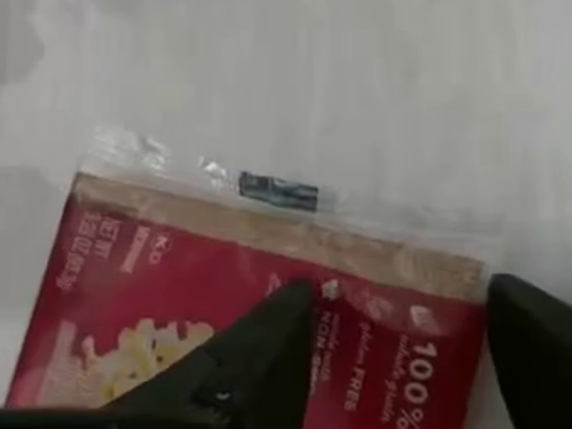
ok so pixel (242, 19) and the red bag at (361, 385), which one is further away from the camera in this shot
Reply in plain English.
It's pixel (242, 19).

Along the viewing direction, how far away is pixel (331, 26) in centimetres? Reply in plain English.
It's about 12.4 cm away.

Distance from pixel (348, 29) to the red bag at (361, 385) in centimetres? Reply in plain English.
About 7.7 cm.

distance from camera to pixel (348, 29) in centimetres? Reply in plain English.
About 12.2 cm from the camera.

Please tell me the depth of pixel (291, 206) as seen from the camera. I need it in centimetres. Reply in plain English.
Estimated at 11.9 cm.

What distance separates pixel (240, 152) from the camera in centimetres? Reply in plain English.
The camera is 12.9 cm from pixel (240, 152).

